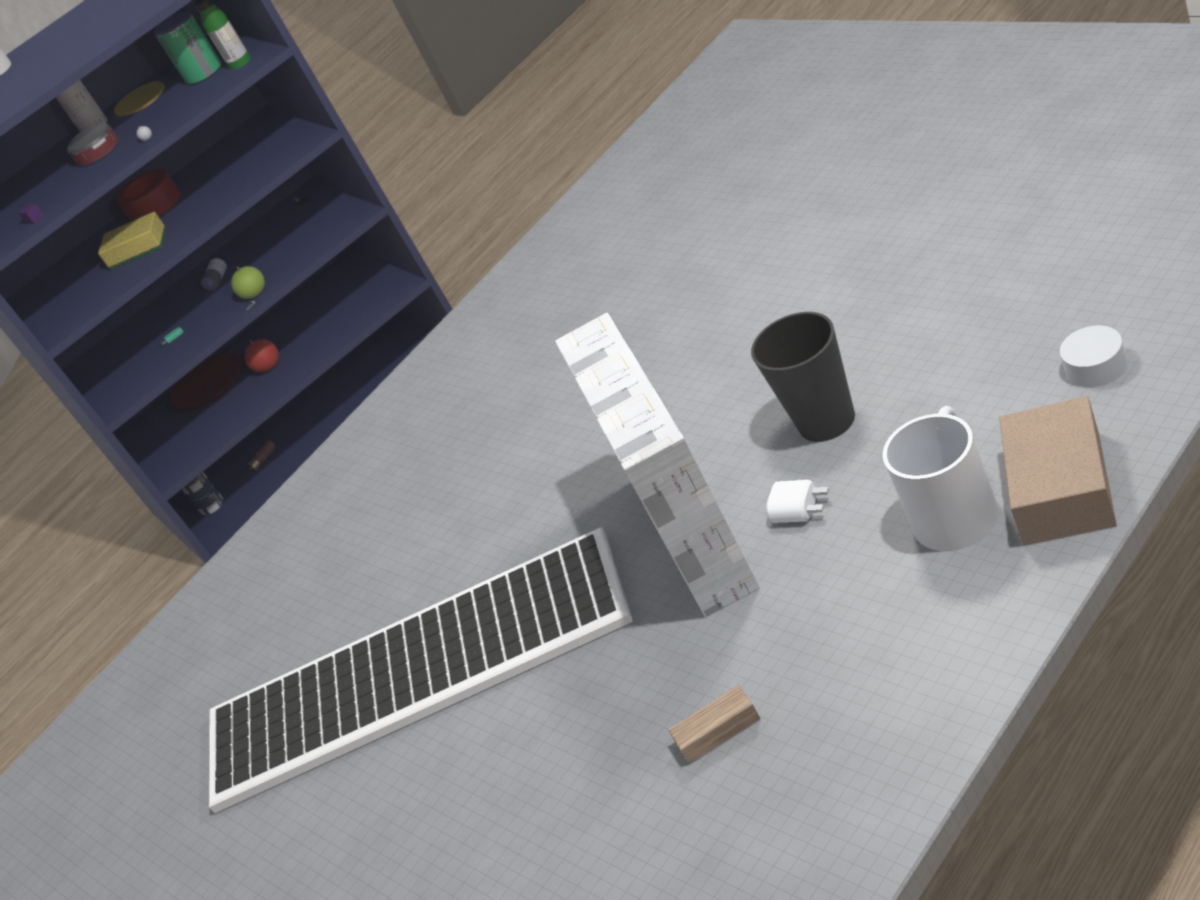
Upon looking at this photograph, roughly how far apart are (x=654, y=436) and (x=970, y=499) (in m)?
0.27

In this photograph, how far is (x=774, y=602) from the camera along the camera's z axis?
142.5cm

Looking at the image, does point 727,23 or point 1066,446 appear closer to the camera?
point 1066,446

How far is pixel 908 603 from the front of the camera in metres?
1.36

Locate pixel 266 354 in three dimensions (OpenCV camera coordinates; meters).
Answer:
(-0.646, -0.185, 3.137)

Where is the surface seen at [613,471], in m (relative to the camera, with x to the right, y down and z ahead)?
(0.014, 0.022, 1.649)

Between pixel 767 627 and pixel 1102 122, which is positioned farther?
pixel 1102 122

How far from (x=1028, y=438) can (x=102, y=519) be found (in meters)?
2.48

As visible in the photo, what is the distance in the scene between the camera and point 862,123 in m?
1.94

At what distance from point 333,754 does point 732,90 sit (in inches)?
41.98

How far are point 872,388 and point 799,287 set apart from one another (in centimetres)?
21.1

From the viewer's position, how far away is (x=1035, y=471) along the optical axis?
134.7 cm

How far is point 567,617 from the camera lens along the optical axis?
1.50m

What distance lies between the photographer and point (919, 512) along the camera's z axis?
136.5 cm

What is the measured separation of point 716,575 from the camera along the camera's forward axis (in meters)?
1.42

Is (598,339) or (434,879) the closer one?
(434,879)

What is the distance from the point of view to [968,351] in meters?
1.56
